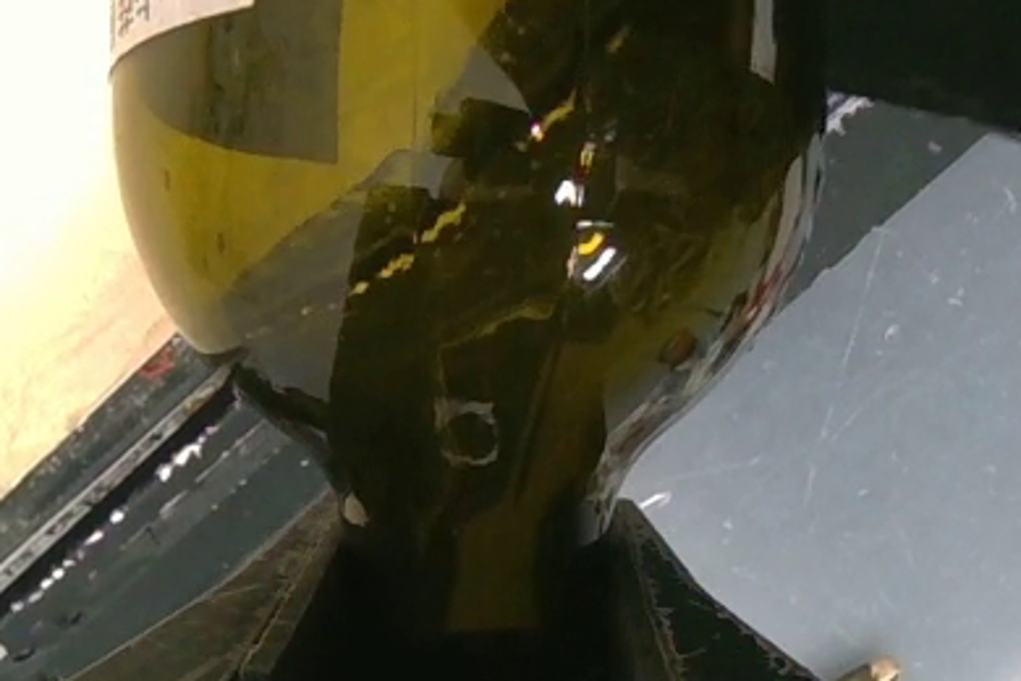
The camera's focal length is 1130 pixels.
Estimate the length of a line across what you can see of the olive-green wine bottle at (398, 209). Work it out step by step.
Real size ~ 6.3 cm
Edges: (125, 189), (798, 240)
Apparent size = sqrt((798 - 125)**2 + (240 - 189)**2) = 675 px
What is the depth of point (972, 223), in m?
0.374
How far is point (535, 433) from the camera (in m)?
0.102
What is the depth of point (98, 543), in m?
0.304
